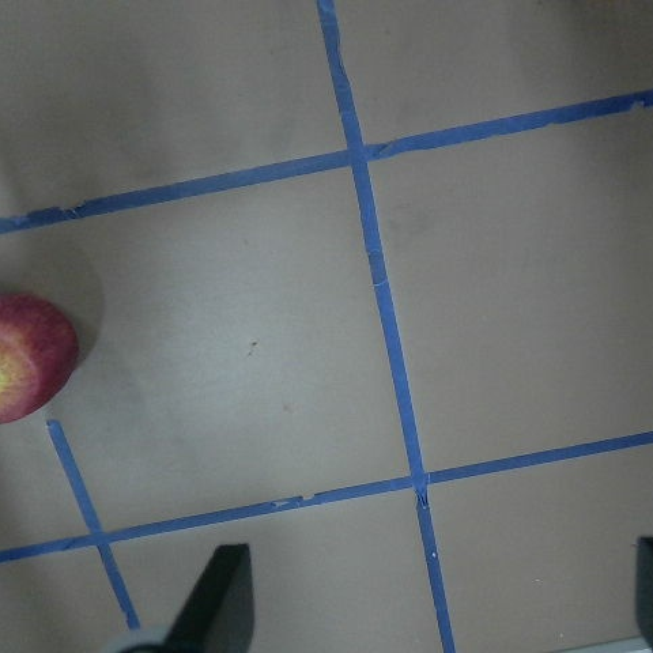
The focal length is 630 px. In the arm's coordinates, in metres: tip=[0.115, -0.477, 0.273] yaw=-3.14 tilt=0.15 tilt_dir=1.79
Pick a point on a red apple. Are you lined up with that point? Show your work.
Red apple: pixel (17, 347)
Where the gripper would land: (397, 308)
Error right in the picture ≈ -0.222 m
Error up in the picture ≈ -0.003 m
Picture right, in the arm's axes = (cos(yaw), sin(yaw)) = (cos(-3.14), sin(-3.14)) = (-1.000, -0.002)
Picture up, in the arm's axes = (-sin(yaw), cos(yaw)) = (0.002, -1.000)
Move = error right × picture right + error up × picture up = -0.222 × (-1.000, -0.002) + (-0.003) × (0.002, -1.000) = (0.222, 0.003) m
New position = tip + move = (0.115, -0.477) + (0.222, 0.003) = (0.337, -0.474) m
Distance to move = √(0.222² + 0.003²) = 0.222 m
Lined up (within 0.02 m)? 0.222 ≥ 0.02, so no
